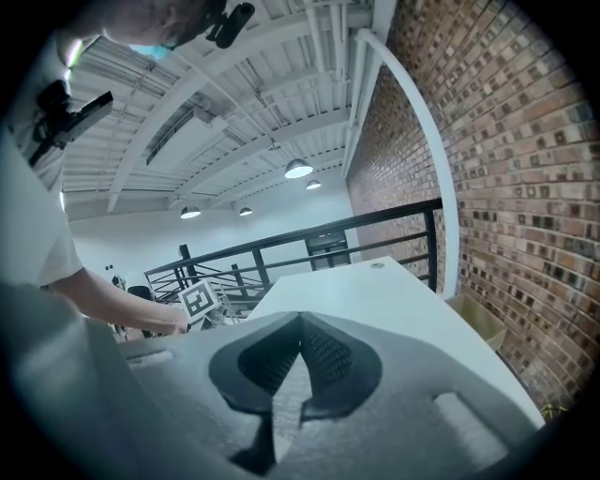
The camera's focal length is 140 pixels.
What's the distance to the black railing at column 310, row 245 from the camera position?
Around 645.9 cm.
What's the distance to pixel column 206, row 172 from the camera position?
Around 290.5 cm.
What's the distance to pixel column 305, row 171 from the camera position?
Around 236.6 cm.
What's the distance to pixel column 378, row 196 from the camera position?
Around 236.0 cm.
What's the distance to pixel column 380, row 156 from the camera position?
Around 174.8 cm.
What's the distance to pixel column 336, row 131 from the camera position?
Around 294.5 cm.
